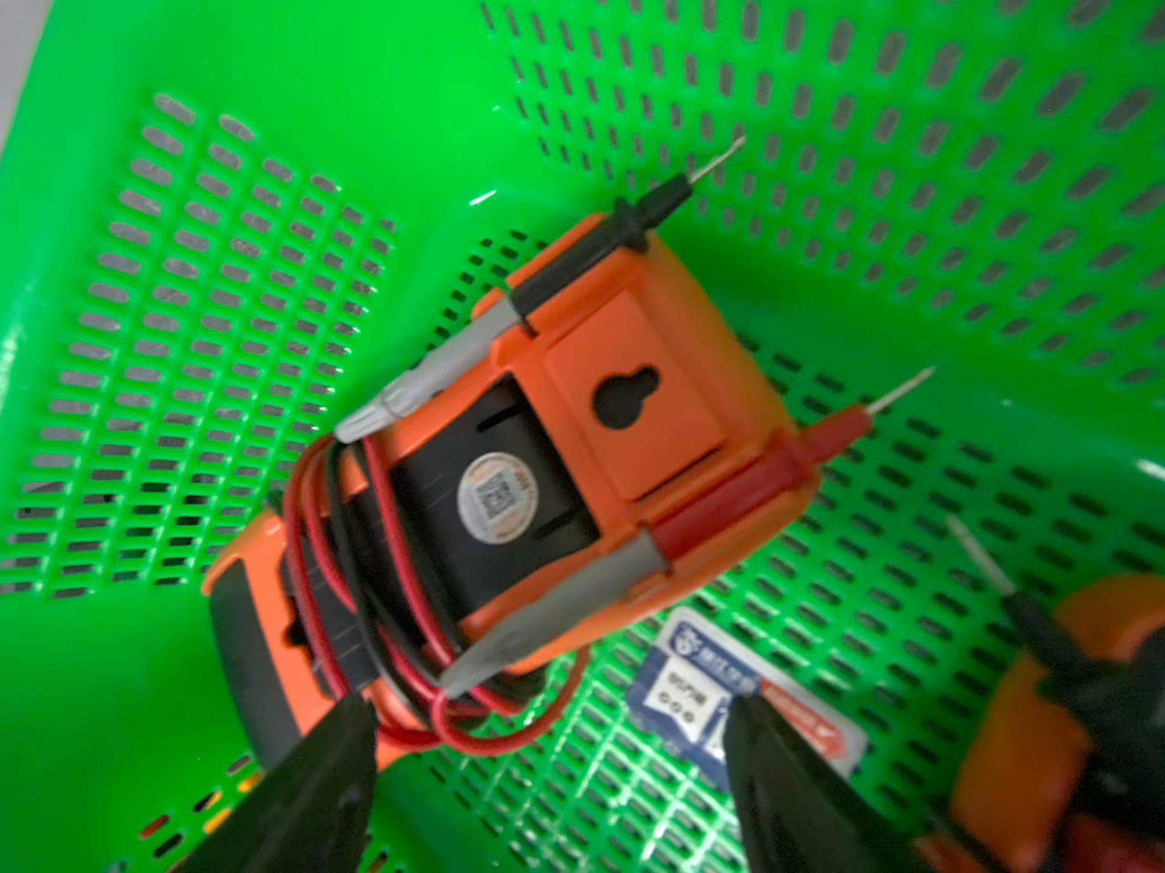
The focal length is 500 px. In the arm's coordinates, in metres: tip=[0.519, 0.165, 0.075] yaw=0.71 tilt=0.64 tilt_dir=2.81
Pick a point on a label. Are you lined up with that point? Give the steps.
Label: at (499, 496)
Where the gripper would land if lowered vertically: (629, 631)
Gap right in the image ≈ -0.016 m
Gap up in the image ≈ 0.038 m
Image right, in the arm's axes = (cos(yaw), sin(yaw)) = (cos(0.71), sin(0.71)) = (0.758, 0.652)
Image up, in the arm's axes = (-sin(yaw), cos(yaw)) = (-0.652, 0.758)
Move = gap right × image right + gap up × image up = -0.016 × (0.758, 0.652) + 0.038 × (-0.652, 0.758) = (-0.037, 0.018) m
New position = tip + move = (0.519, 0.165) + (-0.037, 0.018) = (0.482, 0.183) m
Distance to move = √((-0.037)² + 0.018²) = 0.041 m
Lined up (within 0.02 m)? 0.041 ≥ 0.02, so no
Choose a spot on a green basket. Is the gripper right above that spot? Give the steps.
Green basket: at (1006, 195)
Where the gripper would land if lowered vertically: (629, 631)
Gap right in the image ≈ 0.081 m
Gap up in the image ≈ 0.093 m
Image right, in the arm's axes = (cos(yaw), sin(yaw)) = (cos(0.71), sin(0.71)) = (0.758, 0.652)
Image up, in the arm's axes = (-sin(yaw), cos(yaw)) = (-0.652, 0.758)
Move = gap right × image right + gap up × image up = 0.081 × (0.758, 0.652) + 0.093 × (-0.652, 0.758) = (0.001, 0.123) m
New position = tip + move = (0.519, 0.165) + (0.001, 0.123) = (0.520, 0.288) m
Distance to move = √(0.001² + 0.123²) = 0.123 m
Lined up (within 0.02 m)? 0.123 ≥ 0.02, so no
